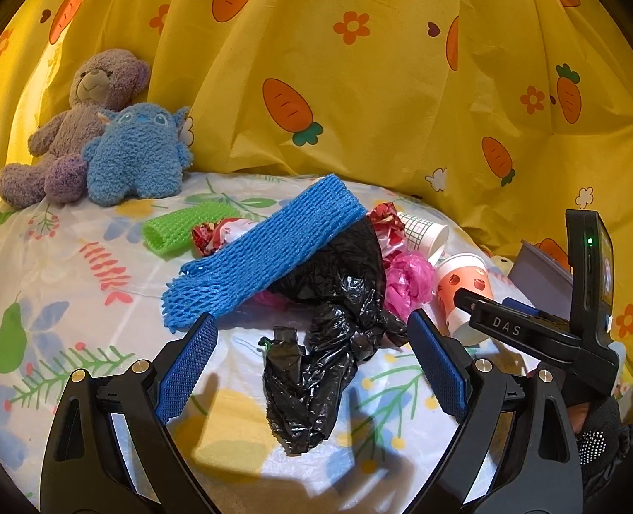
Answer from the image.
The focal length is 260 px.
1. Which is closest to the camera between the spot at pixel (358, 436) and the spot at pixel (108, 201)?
spot at pixel (358, 436)
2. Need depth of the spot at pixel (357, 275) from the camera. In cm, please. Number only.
17.8
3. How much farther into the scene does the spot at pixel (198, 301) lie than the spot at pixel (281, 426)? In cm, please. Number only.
5.0
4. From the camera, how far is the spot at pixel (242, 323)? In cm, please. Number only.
19.4
